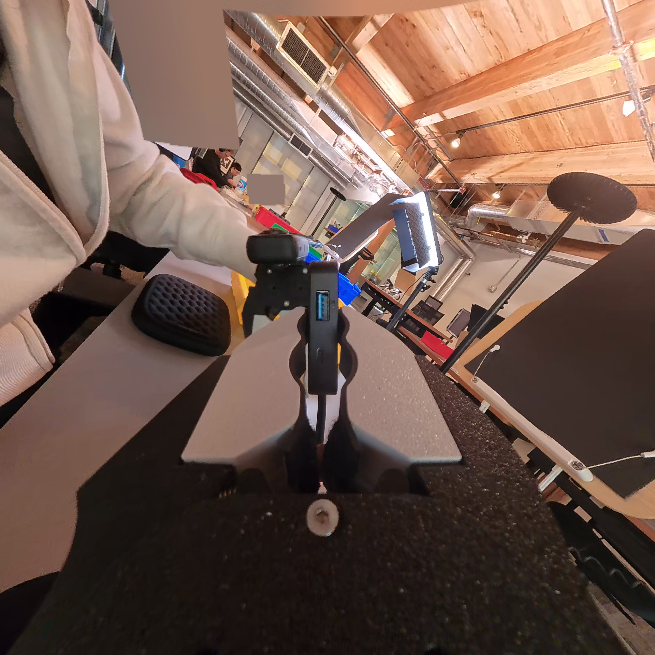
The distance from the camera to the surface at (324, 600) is 1.6 inches.
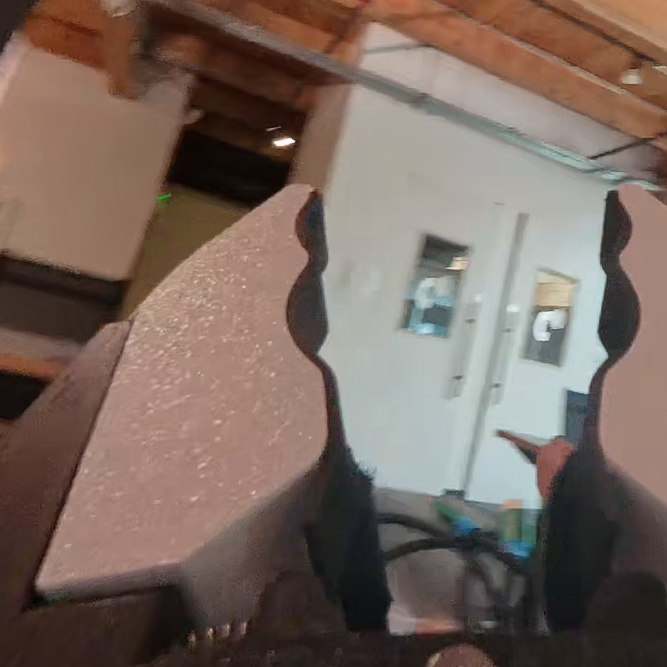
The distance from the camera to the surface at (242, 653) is 2.3 inches.
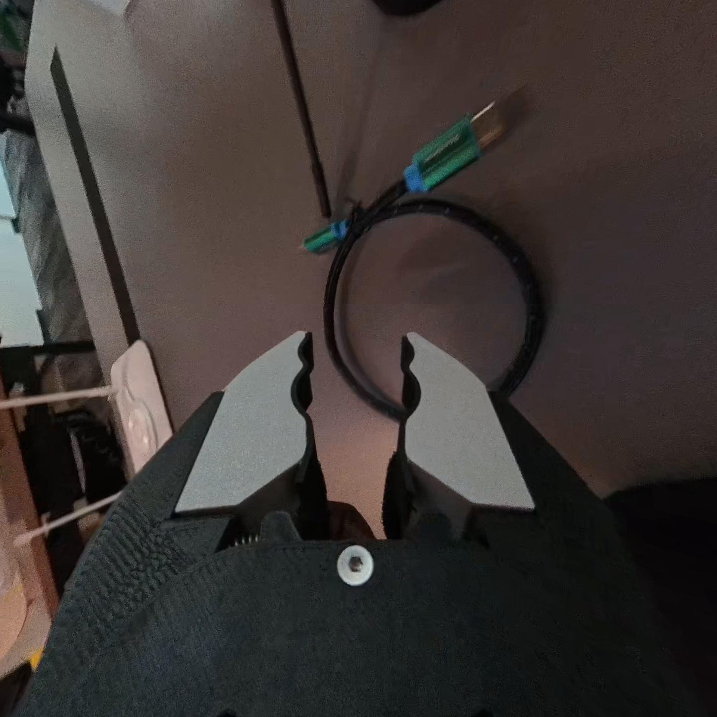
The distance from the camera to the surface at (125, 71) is 13.1 inches.
